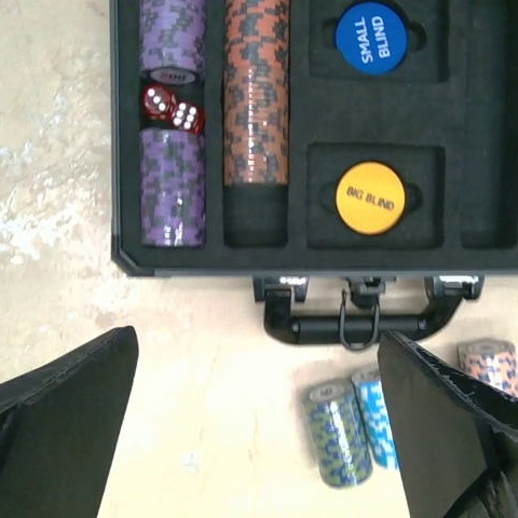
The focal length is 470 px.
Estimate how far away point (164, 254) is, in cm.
29.2
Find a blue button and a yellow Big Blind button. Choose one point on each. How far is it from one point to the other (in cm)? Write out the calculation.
Blue button: at (370, 37), depth ≈ 30.9 cm
Yellow Big Blind button: at (370, 188), depth ≈ 31.7 cm
Gap across the image ≈ 10.0 cm
Depth gap = 31.7 - 30.9 = 0.8 cm
Total distance = sqrt(gap across the image^2 + depth gap^2) = sqrt(10.0^2 + 0.8^2) = 10.0 cm
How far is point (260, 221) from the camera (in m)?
0.315
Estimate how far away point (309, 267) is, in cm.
29.9
